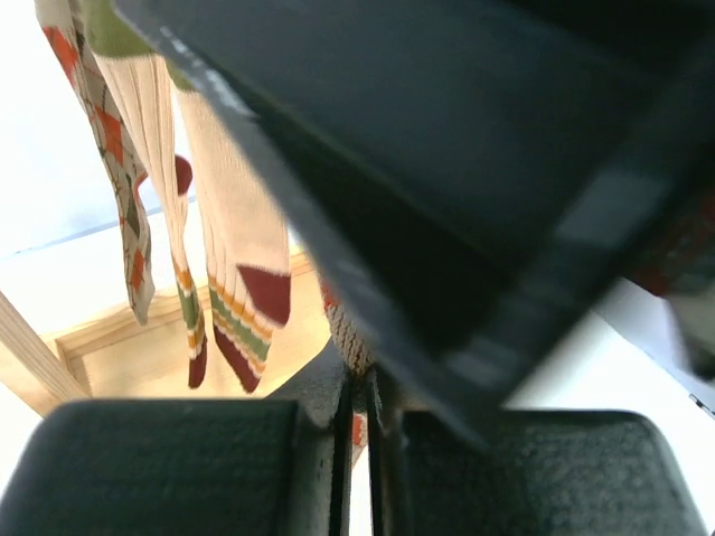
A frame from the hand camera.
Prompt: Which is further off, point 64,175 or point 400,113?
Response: point 64,175

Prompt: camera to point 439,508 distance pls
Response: 3.0 cm

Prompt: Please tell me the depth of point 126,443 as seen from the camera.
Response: 3.3 cm

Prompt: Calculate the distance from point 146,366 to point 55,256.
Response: 21.0 cm

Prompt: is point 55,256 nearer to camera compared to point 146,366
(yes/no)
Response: no

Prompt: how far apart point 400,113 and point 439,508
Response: 3.3 cm

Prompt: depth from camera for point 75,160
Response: 53.1 cm

